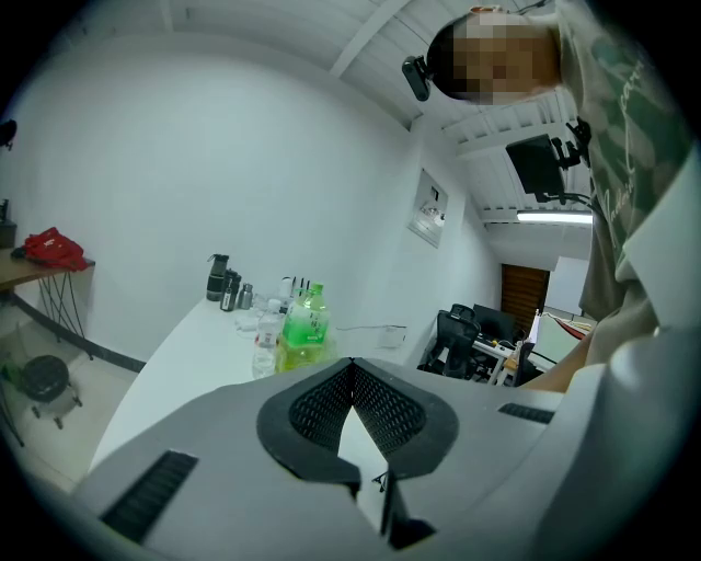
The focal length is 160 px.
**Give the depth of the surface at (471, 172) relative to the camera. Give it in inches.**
71.6 inches

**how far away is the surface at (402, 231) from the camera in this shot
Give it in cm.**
121.1 centimetres

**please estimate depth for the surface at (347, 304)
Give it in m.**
1.322 metres

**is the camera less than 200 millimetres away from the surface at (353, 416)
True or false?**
False

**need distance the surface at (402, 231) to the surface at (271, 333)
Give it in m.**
1.137 metres

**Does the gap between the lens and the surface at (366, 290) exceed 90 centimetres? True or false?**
True

